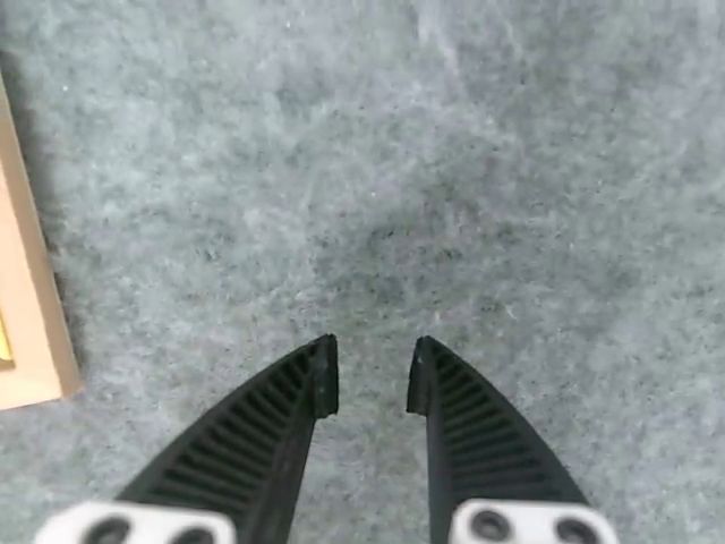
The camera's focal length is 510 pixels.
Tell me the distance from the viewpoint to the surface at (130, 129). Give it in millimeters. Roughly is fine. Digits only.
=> 132
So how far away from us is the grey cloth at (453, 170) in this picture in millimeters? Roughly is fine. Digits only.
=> 137
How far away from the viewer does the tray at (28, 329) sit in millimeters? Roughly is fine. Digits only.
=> 127
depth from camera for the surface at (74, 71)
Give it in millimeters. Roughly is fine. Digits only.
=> 130
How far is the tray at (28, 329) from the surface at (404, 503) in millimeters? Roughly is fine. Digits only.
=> 109
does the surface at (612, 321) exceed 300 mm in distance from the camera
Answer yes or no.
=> no
